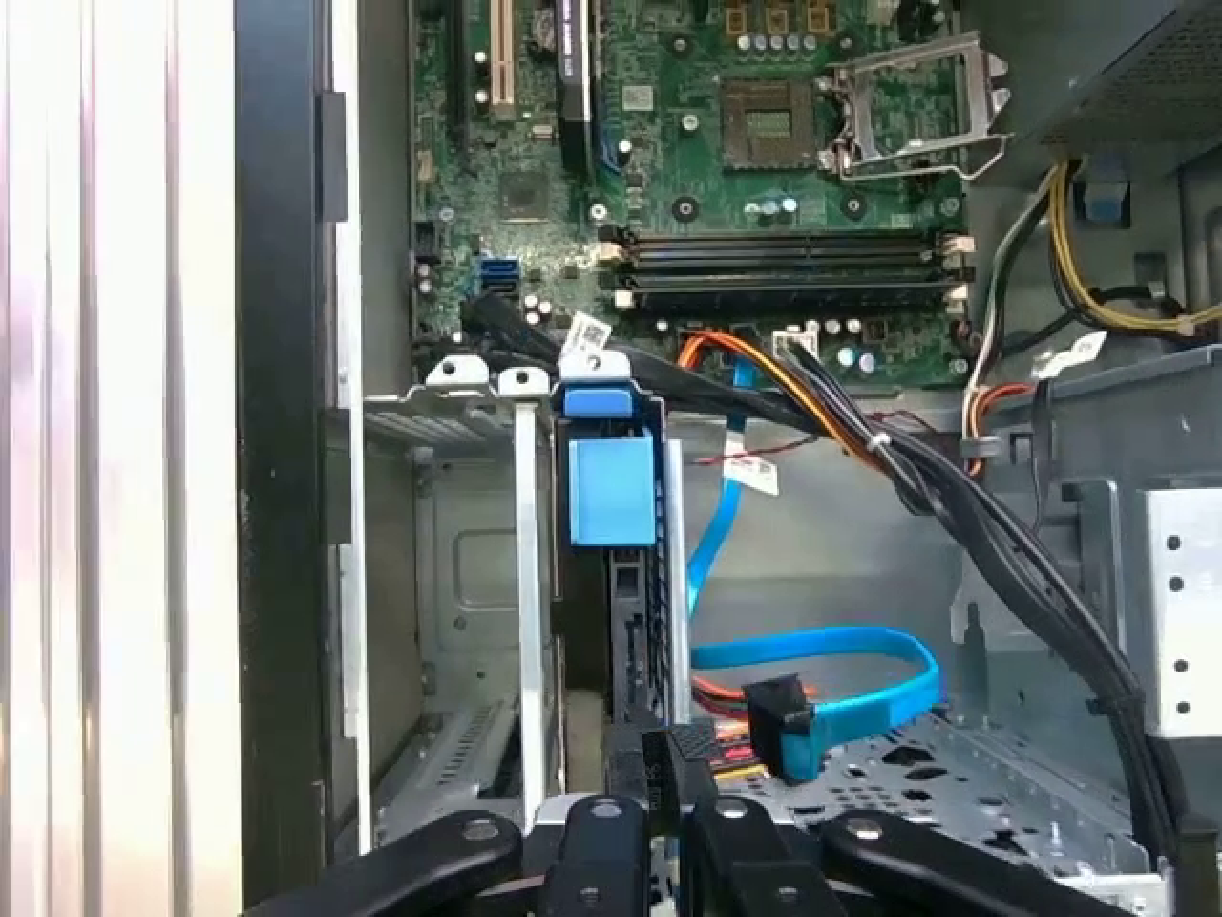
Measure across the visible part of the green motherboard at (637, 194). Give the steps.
Real size ≈ 24.0 cm
Edge pixels: (413, 194), (961, 194)
Size in pixels = 961 − 413 = 548 px
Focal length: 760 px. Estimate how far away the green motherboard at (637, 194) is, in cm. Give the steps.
Depth = focal length × real size / size in pixels = 760 × 24.0 / 548 = 33.3 cm
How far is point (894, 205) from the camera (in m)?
0.33
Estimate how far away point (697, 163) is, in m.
0.33
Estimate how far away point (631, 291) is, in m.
0.31
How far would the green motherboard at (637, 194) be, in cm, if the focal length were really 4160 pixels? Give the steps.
Depth = focal length × real size / size in pixels = 4160 × 24.0 / 548 = 182.2 cm
